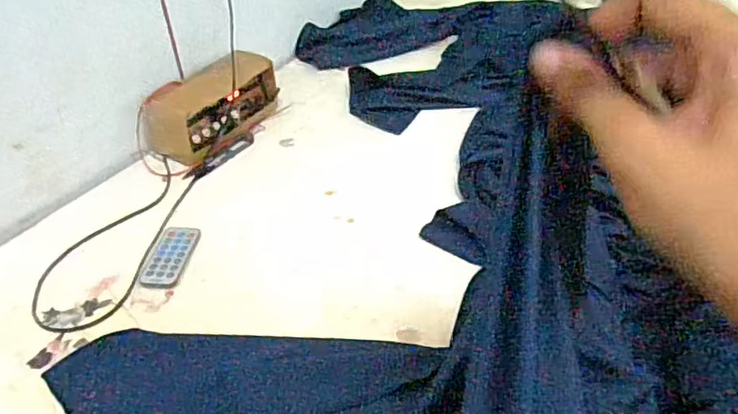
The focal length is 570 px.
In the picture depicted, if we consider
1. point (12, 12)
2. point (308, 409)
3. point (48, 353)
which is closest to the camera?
point (308, 409)

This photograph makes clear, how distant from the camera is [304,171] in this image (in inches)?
28.37

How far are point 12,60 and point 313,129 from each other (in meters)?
0.360

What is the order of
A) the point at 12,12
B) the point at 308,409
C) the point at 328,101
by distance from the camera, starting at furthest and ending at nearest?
1. the point at 328,101
2. the point at 12,12
3. the point at 308,409

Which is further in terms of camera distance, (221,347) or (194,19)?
(194,19)

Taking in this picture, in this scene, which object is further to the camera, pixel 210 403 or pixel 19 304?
pixel 19 304

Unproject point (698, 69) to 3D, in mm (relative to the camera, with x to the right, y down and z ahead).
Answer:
(111, -46, 191)

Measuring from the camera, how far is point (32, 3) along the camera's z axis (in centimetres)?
58.6

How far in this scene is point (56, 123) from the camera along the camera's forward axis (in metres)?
0.646

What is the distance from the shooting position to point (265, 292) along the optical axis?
0.565 metres

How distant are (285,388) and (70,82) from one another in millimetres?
446

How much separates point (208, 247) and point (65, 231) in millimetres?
170

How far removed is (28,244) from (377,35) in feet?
2.024

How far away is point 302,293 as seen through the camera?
56.0 cm

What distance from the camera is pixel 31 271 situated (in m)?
0.583

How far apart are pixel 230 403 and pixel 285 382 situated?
4.6 centimetres

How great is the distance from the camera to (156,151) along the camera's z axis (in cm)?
73.4

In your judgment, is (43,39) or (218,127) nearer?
(43,39)

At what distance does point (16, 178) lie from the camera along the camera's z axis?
2.064 feet

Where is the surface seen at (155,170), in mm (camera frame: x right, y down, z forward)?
(-271, -47, 719)

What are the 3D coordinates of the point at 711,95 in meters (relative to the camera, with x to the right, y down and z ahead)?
(0.114, -0.037, 0.187)

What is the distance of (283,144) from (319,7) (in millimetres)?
344

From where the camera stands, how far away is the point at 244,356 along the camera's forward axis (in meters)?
0.457
